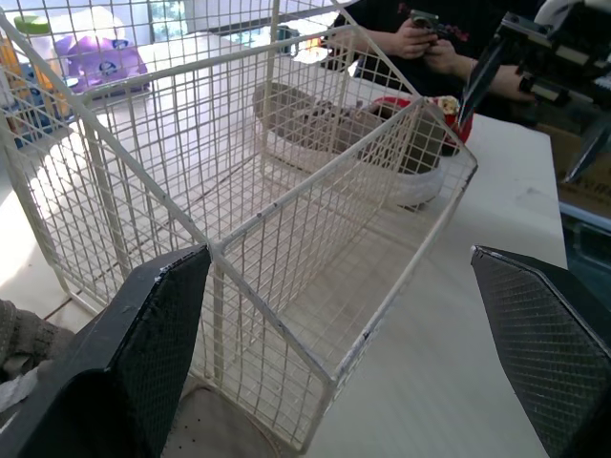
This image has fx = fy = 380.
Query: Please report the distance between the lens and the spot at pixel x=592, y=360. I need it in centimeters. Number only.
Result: 5.9
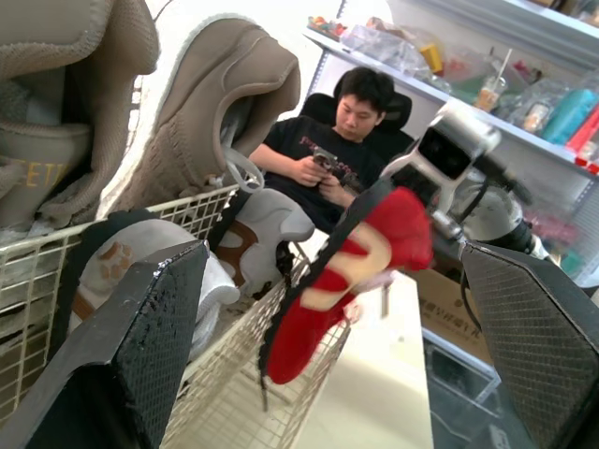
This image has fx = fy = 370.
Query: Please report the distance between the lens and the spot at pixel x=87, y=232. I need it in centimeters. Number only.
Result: 17.3
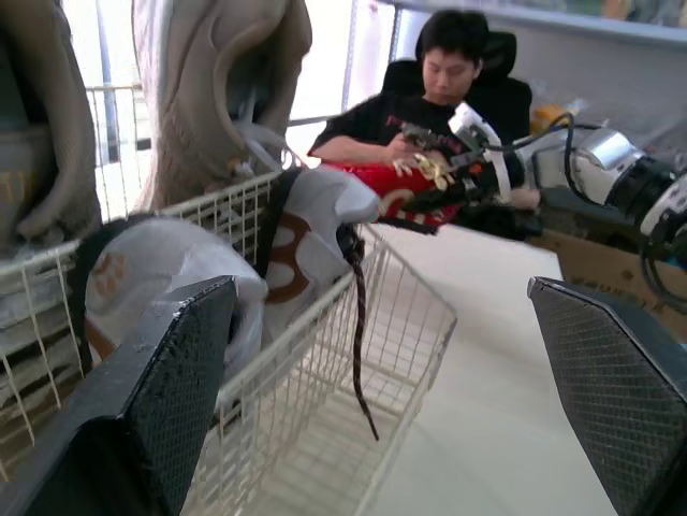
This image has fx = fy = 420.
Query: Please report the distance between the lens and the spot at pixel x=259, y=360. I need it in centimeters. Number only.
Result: 18.1
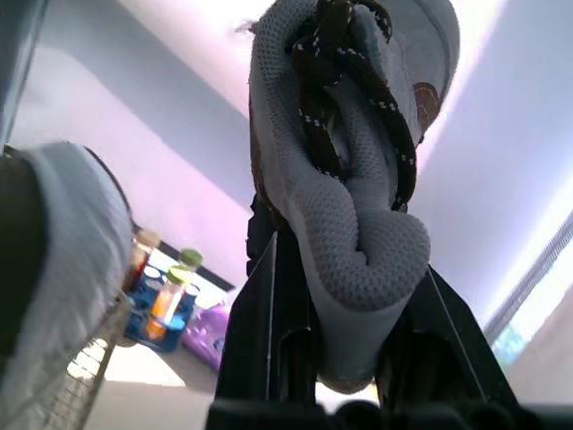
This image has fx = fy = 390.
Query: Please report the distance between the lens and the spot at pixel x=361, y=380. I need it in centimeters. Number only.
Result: 7.2
